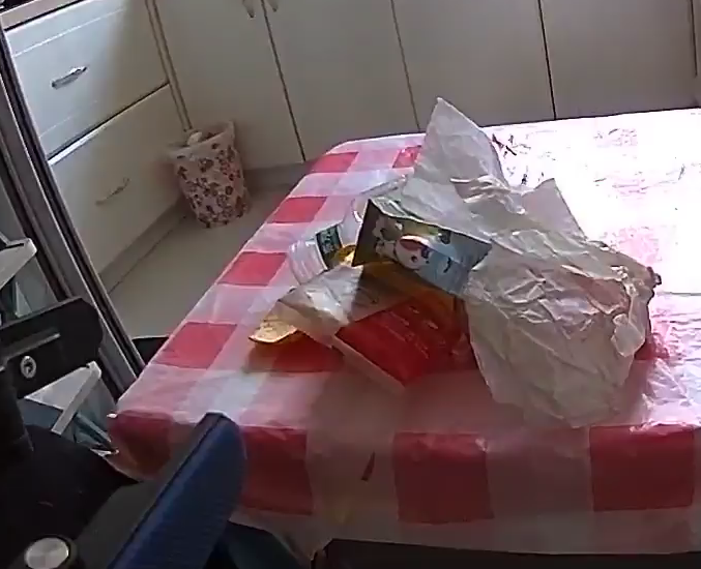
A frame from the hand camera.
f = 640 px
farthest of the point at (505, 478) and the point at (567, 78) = point at (567, 78)
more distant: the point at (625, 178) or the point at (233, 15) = point at (233, 15)
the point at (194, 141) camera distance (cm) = 180.7
